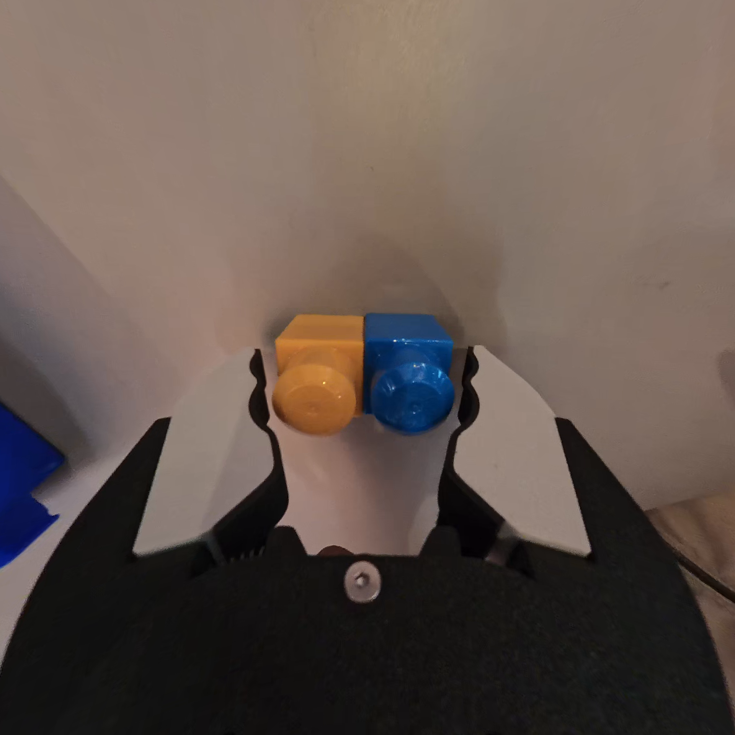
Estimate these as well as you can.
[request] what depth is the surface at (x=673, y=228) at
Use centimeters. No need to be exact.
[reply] 13 centimeters.
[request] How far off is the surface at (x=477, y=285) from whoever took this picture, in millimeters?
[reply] 138 millimeters.
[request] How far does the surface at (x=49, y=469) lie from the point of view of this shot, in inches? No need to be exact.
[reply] 6 inches.
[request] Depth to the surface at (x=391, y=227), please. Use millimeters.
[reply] 128 millimeters.
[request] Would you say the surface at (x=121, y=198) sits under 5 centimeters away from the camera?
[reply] No.
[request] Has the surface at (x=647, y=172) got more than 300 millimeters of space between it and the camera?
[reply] No.
